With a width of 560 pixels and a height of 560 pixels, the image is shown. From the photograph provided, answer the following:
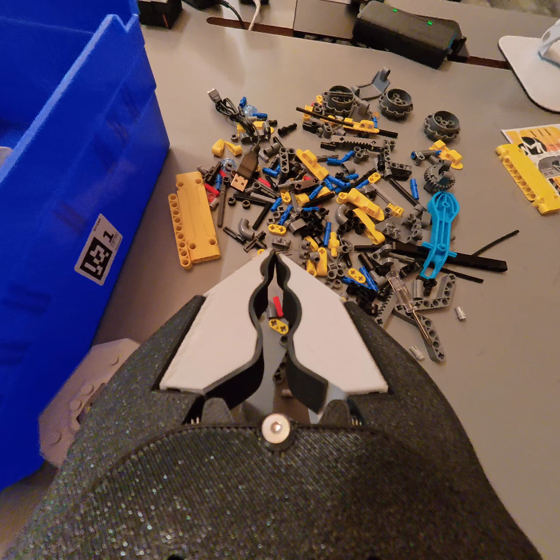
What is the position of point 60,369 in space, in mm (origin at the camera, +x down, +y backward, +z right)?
(52, -137, -128)

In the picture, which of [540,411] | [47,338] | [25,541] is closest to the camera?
[25,541]

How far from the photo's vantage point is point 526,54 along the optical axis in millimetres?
341

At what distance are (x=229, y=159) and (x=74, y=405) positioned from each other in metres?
0.214

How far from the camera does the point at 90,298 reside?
0.153m

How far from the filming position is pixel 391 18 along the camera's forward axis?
315 mm

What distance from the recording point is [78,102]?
0.116 m

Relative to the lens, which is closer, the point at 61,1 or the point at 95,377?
the point at 95,377

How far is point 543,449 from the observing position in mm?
160

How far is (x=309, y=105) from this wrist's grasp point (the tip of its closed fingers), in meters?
0.225

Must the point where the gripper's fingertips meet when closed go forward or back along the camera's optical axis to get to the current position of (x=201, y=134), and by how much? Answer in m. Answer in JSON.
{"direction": "forward", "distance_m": 0.091}

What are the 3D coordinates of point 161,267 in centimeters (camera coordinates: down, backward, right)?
(-1.0, -18.8, -9.5)

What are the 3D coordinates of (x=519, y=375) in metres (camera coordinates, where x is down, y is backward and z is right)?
(0.072, -0.177, 0.181)

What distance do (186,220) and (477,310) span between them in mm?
253

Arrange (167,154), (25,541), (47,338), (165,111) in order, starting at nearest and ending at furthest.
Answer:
(25,541) < (47,338) < (167,154) < (165,111)

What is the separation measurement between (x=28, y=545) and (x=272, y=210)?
0.674ft

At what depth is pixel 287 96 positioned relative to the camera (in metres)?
0.275

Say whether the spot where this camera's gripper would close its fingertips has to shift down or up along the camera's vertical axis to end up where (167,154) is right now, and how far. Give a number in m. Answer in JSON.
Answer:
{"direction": "up", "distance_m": 0.108}

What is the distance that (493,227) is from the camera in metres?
0.227

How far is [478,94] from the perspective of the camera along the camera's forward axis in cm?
30.4

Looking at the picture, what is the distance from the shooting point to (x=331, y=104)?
0.260 meters

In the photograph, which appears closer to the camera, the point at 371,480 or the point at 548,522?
the point at 371,480

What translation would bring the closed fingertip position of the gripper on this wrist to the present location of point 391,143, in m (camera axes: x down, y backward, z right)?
(-0.132, -0.099, 0.119)

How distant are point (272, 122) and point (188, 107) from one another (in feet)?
0.308

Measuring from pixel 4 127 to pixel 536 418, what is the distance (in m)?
0.510

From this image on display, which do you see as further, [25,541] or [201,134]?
[201,134]

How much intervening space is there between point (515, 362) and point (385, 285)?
0.112 meters
